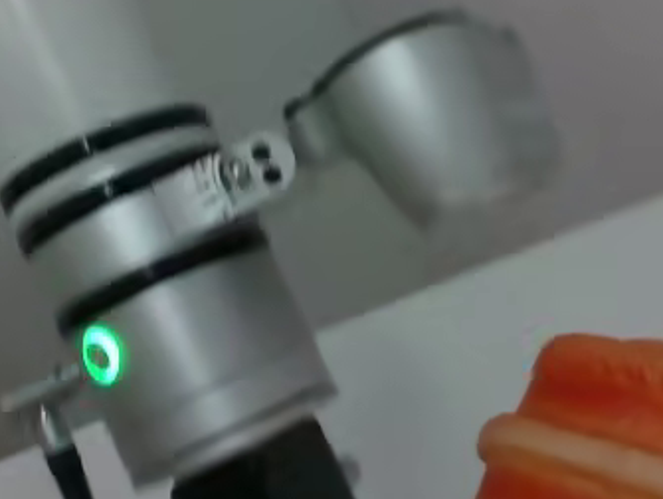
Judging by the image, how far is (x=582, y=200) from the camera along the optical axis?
94.8 cm

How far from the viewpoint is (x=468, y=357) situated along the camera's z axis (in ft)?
2.10

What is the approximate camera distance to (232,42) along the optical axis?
134.0cm

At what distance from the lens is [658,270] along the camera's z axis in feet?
2.17

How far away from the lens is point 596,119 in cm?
87.7

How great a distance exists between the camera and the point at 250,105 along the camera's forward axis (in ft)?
4.53

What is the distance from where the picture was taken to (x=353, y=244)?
135.7 cm

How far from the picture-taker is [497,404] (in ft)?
1.94

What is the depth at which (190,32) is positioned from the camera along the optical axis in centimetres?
133.3
